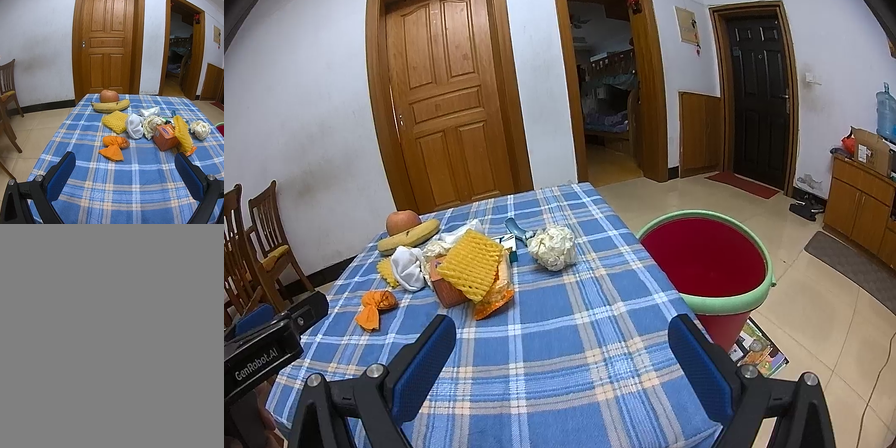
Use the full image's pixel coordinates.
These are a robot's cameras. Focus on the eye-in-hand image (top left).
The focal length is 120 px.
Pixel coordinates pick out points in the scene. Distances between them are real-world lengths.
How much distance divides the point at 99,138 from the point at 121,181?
0.449ft

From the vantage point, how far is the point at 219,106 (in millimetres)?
1849

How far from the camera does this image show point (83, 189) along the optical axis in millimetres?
171

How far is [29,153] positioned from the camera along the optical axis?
93.2 centimetres

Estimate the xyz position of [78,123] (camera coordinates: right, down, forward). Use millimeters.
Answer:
(-104, 36, 356)

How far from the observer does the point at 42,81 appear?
1.48 meters

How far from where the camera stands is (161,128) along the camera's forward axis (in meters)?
0.25

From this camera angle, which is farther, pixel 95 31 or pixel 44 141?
pixel 95 31

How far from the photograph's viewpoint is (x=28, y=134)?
1.18m

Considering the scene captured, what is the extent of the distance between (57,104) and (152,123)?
5.578 feet

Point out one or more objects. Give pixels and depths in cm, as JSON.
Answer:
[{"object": "orange wrapper", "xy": [115, 146], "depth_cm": 24.5}]

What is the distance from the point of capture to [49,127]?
132.2 cm

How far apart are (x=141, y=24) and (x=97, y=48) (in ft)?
2.45

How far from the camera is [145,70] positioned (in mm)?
1643

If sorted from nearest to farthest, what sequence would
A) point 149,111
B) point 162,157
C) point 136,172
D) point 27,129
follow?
point 136,172, point 162,157, point 149,111, point 27,129

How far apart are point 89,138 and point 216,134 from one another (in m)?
0.41

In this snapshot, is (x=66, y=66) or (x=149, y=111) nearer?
(x=149, y=111)

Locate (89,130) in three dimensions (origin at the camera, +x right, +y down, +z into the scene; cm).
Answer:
(-6.6, 5.1, 32.6)
